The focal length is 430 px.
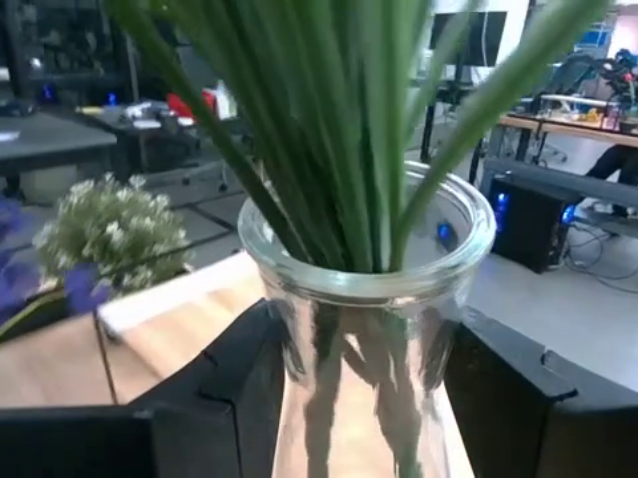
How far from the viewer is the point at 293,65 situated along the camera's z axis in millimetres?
67

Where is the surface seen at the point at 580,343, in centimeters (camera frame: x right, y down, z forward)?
(124.3, 49.6, 201.4)

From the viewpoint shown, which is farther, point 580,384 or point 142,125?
point 142,125

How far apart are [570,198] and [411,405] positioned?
276.8 cm

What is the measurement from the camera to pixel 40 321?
629 mm

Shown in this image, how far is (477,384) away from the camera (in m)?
0.08

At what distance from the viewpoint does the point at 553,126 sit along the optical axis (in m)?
2.63

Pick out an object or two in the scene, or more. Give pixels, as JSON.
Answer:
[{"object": "glass vase", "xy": [367, 312]}]

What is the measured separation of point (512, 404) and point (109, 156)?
1209 millimetres

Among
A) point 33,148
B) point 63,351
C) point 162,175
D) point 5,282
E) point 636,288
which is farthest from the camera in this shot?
point 162,175

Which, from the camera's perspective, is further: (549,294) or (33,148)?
(549,294)

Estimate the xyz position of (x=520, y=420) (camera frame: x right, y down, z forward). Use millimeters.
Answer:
(31, 28, 66)

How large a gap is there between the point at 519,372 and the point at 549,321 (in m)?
2.42

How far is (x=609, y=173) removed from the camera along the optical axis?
2644 mm

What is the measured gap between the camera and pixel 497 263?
273.1cm

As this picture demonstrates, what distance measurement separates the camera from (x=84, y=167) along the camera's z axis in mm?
1083

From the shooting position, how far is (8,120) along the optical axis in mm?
1207

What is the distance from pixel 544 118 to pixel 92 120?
2706 millimetres
